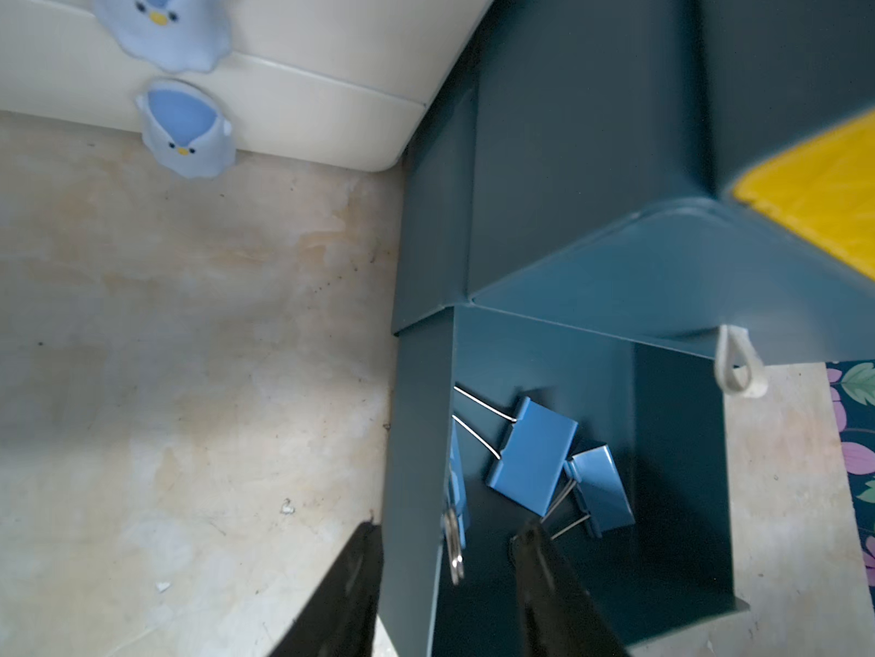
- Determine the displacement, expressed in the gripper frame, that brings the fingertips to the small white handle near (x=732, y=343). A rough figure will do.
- right by 0.09m, up by 0.03m, forward by 0.05m
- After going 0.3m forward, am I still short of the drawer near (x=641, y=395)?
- no
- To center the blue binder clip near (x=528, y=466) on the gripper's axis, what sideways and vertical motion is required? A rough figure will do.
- right by 0.04m, down by 0.06m
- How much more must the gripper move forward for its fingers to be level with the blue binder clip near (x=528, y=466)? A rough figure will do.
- approximately 0.08m
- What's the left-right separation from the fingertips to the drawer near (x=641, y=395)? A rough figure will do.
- right by 0.13m
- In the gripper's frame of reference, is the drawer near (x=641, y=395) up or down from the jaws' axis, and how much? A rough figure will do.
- down by 0.07m
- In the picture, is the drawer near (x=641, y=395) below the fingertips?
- no
